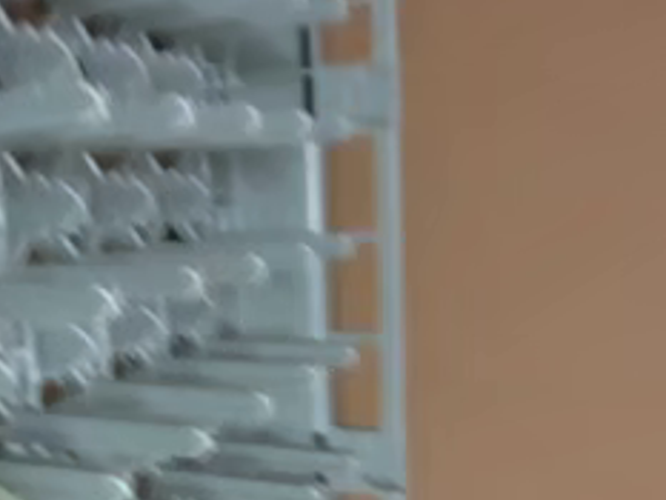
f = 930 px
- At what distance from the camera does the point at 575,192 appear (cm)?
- Roughly 51.4 centimetres from the viewpoint.
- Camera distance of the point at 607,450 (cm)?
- It's 52.5 centimetres away.
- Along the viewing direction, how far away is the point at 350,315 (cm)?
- The camera is 51.9 centimetres from the point at 350,315.
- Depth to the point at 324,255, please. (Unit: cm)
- 50.7 centimetres.
